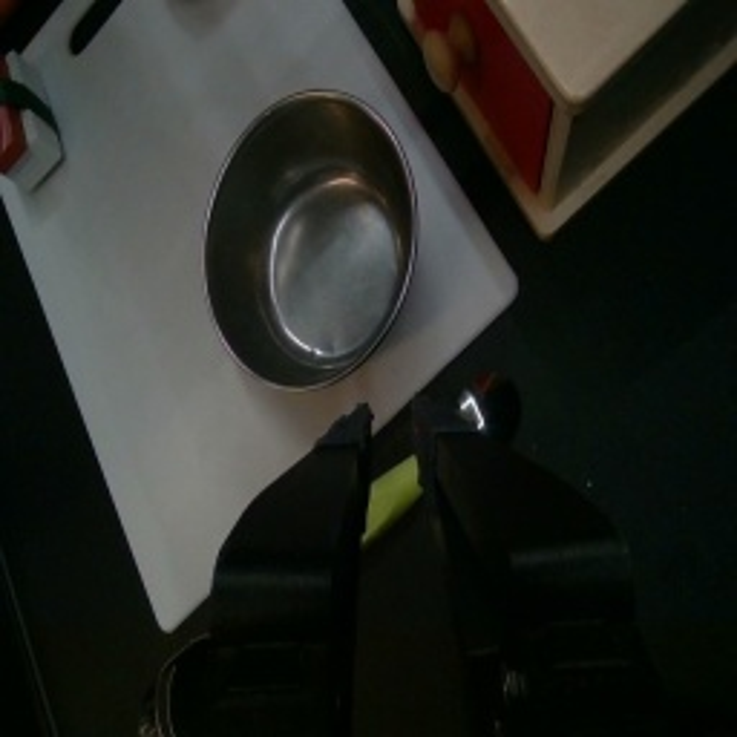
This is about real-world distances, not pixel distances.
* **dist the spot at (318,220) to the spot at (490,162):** 9.9 cm
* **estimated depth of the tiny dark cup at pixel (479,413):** 21.7 cm
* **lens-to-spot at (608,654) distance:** 6.9 cm
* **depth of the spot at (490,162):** 24.6 cm
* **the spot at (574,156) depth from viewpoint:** 19.3 cm
